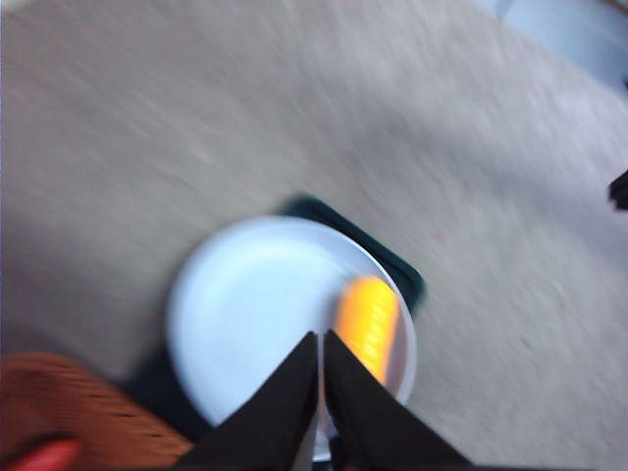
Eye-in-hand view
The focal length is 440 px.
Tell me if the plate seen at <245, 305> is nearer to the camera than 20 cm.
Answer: No
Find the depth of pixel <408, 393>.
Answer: 38.1 cm
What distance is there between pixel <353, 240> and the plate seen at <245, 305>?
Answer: 13.2 cm
